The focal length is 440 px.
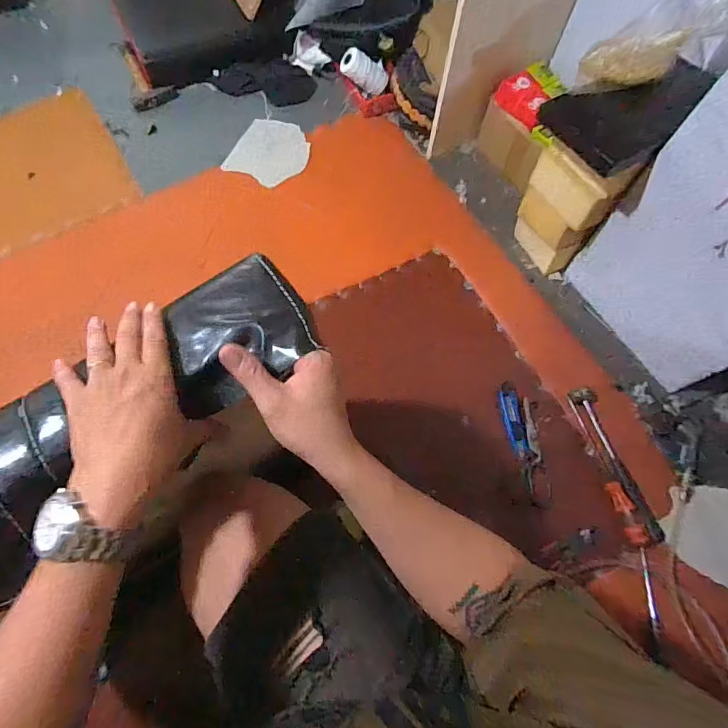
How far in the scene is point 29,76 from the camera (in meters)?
1.179

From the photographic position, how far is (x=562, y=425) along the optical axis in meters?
0.896

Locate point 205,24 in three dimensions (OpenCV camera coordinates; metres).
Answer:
(-0.568, -1.213, 1.468)

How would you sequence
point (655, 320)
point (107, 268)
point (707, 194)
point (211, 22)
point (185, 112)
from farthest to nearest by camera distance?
point (211, 22) > point (185, 112) > point (107, 268) > point (655, 320) > point (707, 194)

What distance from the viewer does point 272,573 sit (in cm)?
47.7

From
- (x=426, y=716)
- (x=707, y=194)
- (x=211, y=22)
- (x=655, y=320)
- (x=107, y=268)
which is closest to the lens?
(x=426, y=716)

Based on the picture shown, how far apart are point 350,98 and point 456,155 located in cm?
34.2

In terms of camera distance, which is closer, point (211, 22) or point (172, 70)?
point (172, 70)

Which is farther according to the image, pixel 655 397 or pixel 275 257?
pixel 275 257

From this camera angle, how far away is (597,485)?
0.850 metres

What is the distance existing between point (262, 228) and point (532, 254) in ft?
2.077

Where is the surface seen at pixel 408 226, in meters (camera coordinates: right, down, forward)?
(0.104, -0.342, 1.088)

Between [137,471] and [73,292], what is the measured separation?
0.872m

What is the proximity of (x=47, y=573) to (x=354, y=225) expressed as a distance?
3.184ft

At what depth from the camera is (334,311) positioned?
1.001 metres

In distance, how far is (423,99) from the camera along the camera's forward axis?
1.076 metres

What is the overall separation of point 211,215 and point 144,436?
0.857 meters

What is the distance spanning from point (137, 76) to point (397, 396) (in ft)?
3.794

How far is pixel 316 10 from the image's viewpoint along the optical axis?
1098mm

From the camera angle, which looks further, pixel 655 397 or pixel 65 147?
pixel 65 147

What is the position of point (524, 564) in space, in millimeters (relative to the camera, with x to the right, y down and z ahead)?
(136, 172, 410)

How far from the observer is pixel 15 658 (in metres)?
0.277

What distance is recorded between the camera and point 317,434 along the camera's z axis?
1.234 feet
